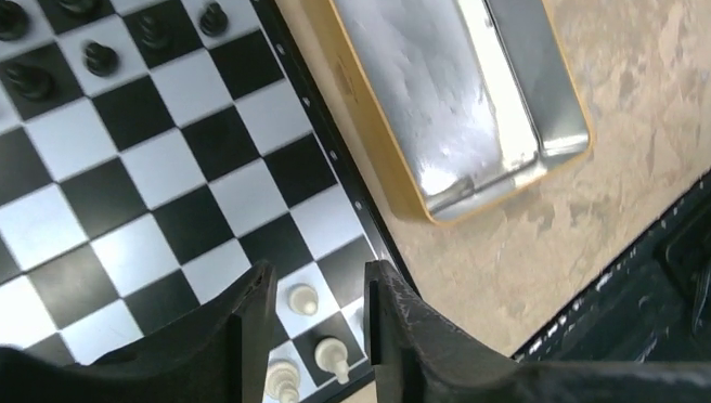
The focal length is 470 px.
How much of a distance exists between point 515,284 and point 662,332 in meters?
0.125

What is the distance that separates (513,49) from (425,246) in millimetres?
137

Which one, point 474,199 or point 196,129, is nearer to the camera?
point 196,129

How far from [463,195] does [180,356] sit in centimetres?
24.0

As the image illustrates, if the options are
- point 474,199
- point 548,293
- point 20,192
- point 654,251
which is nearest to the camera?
point 20,192

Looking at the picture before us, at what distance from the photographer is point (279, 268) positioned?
252mm

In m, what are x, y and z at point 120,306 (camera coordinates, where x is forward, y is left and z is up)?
(0.230, 0.117, -0.052)

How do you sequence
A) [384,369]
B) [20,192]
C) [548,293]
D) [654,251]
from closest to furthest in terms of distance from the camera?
[384,369] → [20,192] → [548,293] → [654,251]

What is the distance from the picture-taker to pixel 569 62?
324 mm

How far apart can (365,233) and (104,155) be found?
142 millimetres

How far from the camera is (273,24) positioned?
0.252 m

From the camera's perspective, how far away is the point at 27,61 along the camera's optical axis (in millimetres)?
218

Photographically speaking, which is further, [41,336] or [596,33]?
[596,33]

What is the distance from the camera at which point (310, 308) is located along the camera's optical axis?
0.256m

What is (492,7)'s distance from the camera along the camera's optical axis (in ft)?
0.970

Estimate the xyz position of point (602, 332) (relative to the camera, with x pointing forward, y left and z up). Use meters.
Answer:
(0.326, -0.172, -0.091)

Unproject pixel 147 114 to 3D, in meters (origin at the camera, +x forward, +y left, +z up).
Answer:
(0.234, 0.105, 0.044)

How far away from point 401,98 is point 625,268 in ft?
0.670

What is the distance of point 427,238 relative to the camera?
0.967 feet

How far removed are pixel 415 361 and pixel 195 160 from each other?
197 millimetres

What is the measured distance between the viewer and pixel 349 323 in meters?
0.264

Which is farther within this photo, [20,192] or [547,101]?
[547,101]

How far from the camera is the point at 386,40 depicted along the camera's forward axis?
0.929 ft
